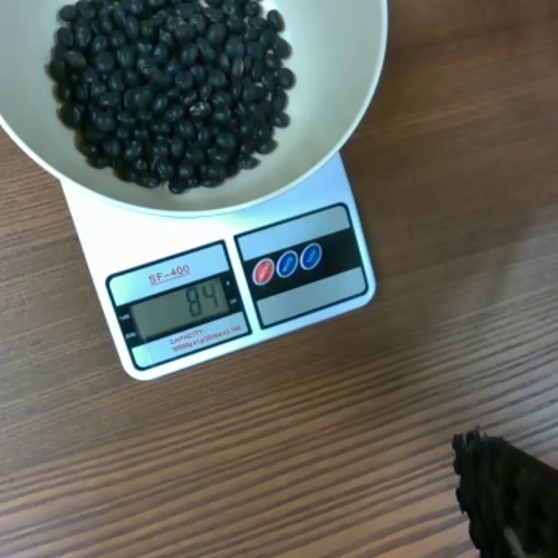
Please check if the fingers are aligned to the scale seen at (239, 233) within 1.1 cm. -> Nope.
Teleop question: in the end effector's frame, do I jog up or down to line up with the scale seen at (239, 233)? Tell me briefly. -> Move down.
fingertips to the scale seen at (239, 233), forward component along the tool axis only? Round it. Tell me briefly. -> About 19 cm along the axis.
